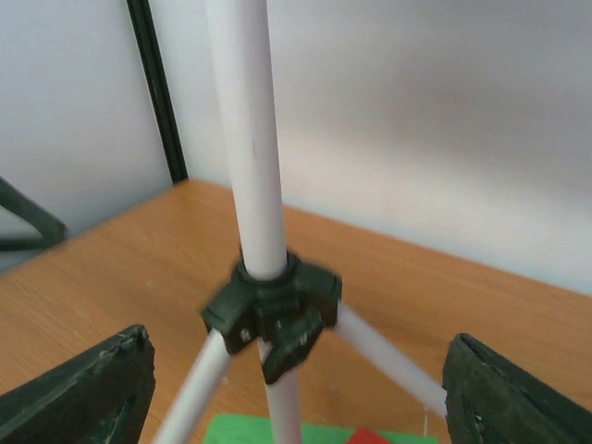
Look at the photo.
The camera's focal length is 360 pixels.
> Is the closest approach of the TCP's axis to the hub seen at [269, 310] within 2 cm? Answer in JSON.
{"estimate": false}
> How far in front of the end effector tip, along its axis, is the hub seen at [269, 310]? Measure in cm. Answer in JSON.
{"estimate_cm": 4.8}
